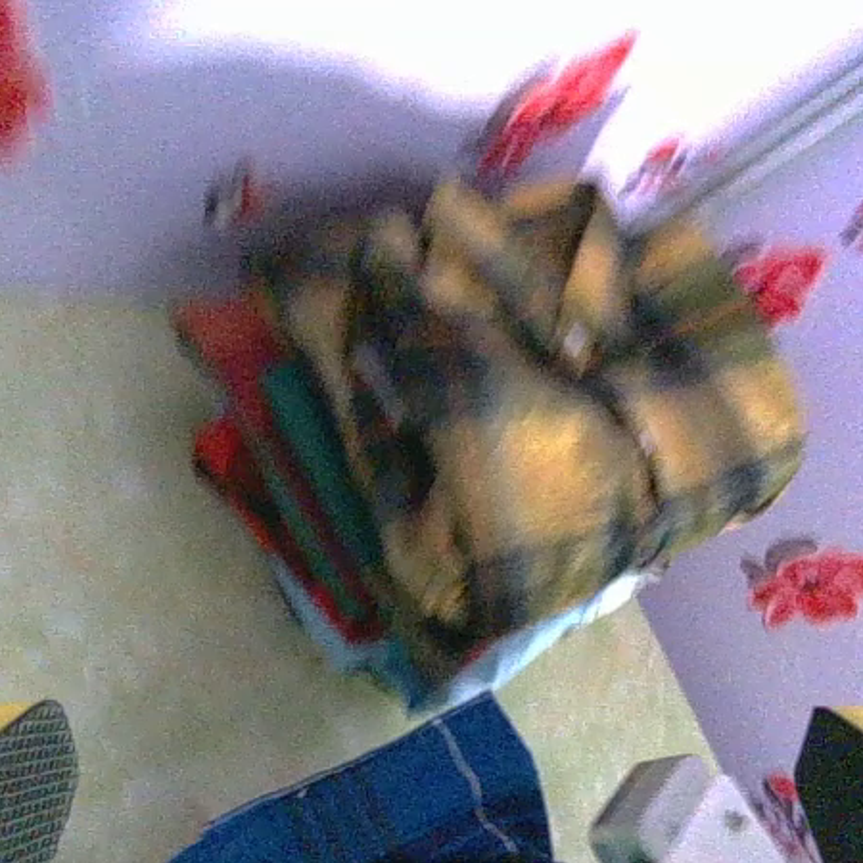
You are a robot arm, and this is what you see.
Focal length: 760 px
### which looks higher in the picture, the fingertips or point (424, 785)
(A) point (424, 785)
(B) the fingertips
(B)

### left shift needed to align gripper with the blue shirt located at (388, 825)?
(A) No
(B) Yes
(B)

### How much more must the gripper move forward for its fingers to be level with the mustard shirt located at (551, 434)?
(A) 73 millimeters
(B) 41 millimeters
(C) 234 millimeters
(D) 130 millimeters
(C)

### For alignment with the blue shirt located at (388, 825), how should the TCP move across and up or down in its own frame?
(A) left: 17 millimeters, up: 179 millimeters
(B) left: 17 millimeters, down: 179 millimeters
(B)

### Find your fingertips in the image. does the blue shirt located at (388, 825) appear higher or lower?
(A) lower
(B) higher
(A)

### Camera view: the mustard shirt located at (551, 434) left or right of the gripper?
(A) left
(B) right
(B)

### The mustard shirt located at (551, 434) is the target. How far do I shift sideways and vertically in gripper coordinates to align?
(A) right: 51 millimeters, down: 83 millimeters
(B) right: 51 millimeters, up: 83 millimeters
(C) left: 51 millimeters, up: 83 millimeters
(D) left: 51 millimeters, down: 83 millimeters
(A)

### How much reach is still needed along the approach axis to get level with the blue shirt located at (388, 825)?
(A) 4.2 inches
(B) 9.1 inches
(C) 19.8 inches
(A)

